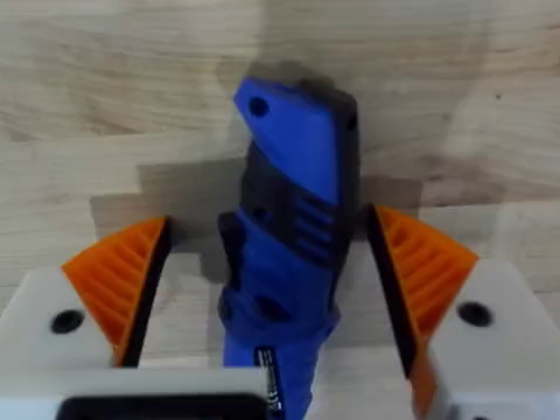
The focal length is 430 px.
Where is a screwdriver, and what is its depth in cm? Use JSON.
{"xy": [287, 222], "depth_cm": 16.4}
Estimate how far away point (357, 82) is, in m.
0.176
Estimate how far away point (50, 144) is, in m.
0.184
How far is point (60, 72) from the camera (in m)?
0.170
